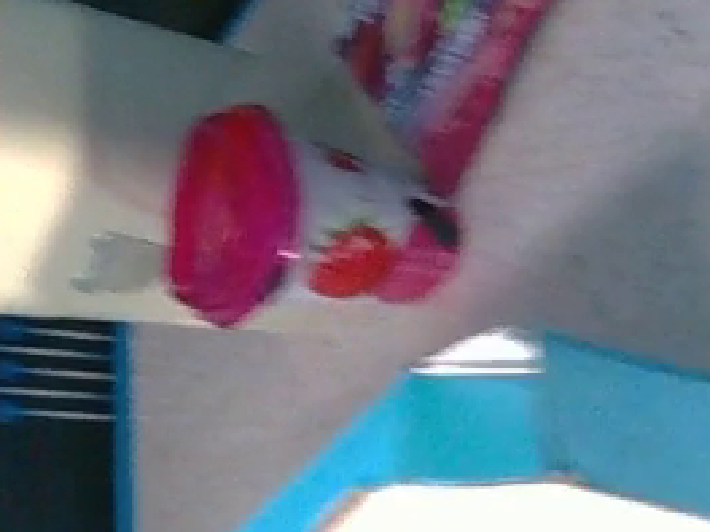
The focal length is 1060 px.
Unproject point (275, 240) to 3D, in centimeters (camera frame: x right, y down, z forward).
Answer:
(-3.1, -1.0, 41.2)

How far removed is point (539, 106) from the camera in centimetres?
43.6

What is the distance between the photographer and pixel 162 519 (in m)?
0.771

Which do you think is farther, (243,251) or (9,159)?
(9,159)

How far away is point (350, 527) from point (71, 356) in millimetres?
761

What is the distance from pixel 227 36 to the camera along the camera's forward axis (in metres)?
0.822

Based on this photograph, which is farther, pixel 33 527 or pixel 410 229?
pixel 33 527

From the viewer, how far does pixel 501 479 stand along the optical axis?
0.173 metres

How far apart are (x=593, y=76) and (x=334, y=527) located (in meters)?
0.261

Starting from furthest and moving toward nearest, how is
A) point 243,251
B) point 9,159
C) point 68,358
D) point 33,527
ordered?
point 68,358, point 33,527, point 9,159, point 243,251

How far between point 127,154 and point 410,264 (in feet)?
0.450

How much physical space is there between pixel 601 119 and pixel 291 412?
0.917ft

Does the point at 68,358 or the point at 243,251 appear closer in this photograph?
the point at 243,251

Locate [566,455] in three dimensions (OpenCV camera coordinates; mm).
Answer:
(35, 31, 176)

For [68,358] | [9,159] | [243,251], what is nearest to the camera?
[243,251]

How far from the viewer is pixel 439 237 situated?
464 mm

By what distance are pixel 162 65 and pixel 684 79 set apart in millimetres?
263

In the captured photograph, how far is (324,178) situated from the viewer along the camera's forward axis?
1.429ft

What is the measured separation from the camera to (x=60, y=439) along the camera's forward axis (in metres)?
0.887

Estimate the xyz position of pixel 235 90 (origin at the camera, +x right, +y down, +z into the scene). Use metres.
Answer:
(-0.061, -0.090, 0.537)

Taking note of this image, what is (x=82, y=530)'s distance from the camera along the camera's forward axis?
0.865m

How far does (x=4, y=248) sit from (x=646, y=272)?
28.6 centimetres

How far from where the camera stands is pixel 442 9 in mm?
445
